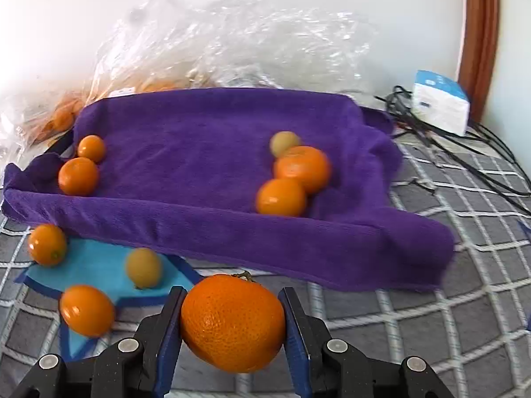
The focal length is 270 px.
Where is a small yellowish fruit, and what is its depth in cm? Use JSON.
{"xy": [284, 142], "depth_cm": 22.2}
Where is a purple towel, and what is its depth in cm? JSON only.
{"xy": [210, 172], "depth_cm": 23.3}
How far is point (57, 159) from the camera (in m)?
0.256
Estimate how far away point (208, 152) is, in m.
0.255
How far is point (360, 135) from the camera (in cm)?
20.3
